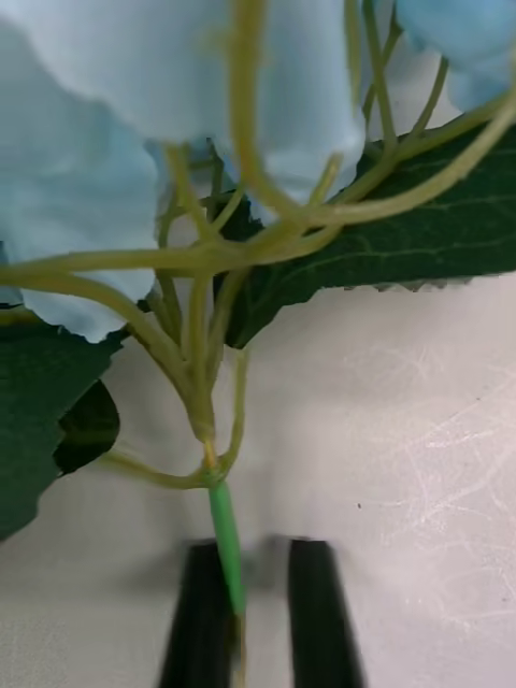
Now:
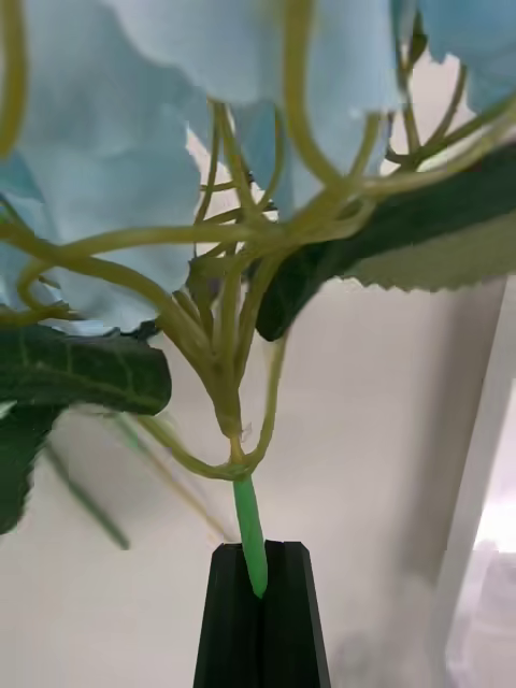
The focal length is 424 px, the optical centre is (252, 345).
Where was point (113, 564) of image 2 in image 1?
out of view
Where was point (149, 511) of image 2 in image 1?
out of view
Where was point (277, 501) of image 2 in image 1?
out of view
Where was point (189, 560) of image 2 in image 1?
out of view
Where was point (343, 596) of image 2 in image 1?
out of view
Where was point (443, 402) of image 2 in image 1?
out of view
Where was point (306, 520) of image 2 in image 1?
out of view
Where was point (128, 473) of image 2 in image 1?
out of view
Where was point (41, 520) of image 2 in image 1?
out of view
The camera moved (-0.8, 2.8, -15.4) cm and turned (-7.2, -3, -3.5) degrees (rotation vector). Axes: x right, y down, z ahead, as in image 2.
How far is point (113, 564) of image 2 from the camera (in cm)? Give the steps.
Match in image 1: out of view, so can't triangulate
Depth ≈ 30.1 cm
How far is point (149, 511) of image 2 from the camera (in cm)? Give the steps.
Match in image 1: out of view, so can't triangulate
Depth ≈ 28.8 cm
